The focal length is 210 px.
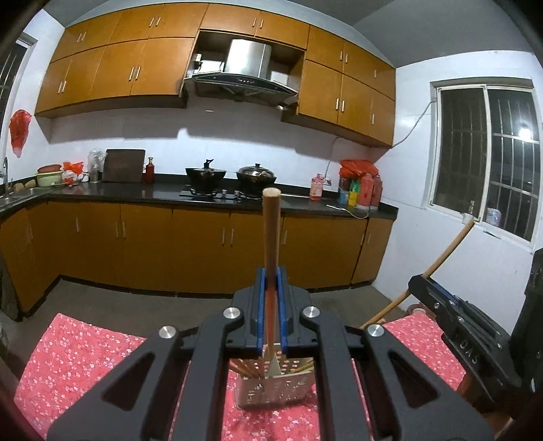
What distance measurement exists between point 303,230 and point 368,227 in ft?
2.129

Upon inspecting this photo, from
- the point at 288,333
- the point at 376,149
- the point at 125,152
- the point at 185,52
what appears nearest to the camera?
the point at 288,333

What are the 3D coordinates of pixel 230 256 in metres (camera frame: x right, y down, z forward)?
(-0.283, 0.252, 1.443)

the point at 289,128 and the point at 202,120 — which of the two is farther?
the point at 289,128

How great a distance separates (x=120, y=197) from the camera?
110.3cm

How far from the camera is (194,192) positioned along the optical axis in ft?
4.817

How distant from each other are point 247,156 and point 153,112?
0.992 m

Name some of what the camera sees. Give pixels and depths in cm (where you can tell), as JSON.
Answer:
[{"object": "bare floor", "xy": [102, 299], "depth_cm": 111.1}, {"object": "wooden chopstick", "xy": [272, 234], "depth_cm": 9.0}, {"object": "window", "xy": [489, 180]}, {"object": "perforated utensil holder", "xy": [275, 387], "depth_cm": 24.7}, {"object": "red flowered tablecloth", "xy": [78, 353]}]

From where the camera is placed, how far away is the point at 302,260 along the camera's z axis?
1626mm

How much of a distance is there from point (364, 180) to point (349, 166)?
0.869ft

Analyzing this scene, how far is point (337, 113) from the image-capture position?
156.8 centimetres

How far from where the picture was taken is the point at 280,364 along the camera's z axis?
11.87 inches

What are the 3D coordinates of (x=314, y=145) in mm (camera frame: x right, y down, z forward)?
(443, -765, 1984)

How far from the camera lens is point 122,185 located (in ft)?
4.587

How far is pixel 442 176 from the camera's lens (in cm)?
138.0

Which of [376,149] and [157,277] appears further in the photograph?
[376,149]

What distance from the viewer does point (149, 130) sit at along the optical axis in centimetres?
150.7

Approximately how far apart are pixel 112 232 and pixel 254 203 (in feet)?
3.434
